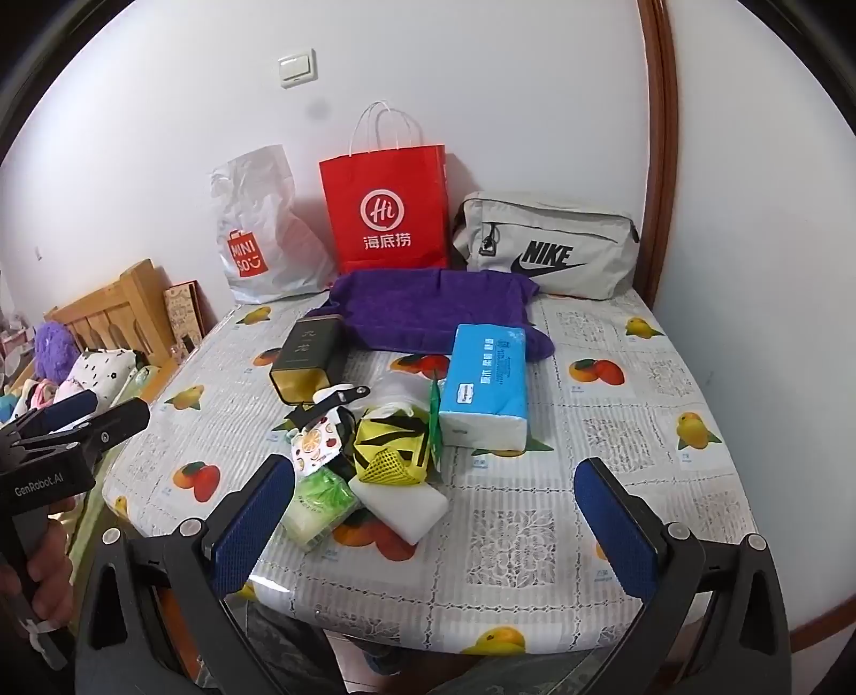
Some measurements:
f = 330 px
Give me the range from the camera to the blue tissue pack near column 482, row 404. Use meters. About 0.317 meters from the camera.
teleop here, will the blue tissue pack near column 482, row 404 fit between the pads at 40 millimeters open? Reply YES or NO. NO
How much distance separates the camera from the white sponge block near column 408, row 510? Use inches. Roughly 10.4 inches from the viewpoint.
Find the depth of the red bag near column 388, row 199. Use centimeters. About 56.1 centimeters.
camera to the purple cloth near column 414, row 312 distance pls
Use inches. 22.0 inches from the camera.
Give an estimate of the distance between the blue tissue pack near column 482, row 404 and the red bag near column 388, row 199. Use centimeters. About 44.6 centimeters, straight-line.
